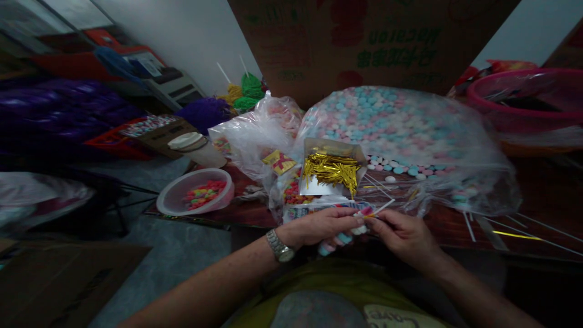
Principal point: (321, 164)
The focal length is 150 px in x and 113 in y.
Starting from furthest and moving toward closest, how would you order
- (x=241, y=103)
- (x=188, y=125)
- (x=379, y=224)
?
(x=241, y=103) > (x=188, y=125) > (x=379, y=224)

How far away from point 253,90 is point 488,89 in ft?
6.273

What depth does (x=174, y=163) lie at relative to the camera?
1409 mm

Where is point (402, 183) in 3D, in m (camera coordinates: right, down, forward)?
(0.222, 0.071, 0.402)

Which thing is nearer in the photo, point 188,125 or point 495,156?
point 495,156

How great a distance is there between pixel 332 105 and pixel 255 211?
0.474 metres

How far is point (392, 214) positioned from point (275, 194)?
0.899 feet

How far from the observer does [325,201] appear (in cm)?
34.8

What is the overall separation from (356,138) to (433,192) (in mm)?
293

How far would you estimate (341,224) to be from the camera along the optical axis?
215 mm

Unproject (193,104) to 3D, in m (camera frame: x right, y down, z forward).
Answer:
(-1.519, -0.945, 1.729)

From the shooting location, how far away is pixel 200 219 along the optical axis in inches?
14.48

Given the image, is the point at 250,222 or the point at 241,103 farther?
the point at 241,103

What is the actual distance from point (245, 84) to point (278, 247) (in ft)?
6.927

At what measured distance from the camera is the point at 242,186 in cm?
43.9

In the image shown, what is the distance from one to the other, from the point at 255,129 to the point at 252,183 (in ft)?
0.728

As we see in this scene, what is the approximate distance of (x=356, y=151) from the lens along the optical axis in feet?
1.381

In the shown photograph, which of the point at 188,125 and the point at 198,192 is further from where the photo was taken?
the point at 188,125

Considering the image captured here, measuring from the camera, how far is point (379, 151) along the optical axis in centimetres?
47.5

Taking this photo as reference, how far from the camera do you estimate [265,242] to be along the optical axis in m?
0.209

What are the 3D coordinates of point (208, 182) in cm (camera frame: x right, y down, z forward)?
(-33.1, 7.1, 42.7)

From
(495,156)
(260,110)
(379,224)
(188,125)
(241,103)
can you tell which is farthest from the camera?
(241,103)

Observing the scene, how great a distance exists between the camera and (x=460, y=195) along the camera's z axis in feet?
1.154
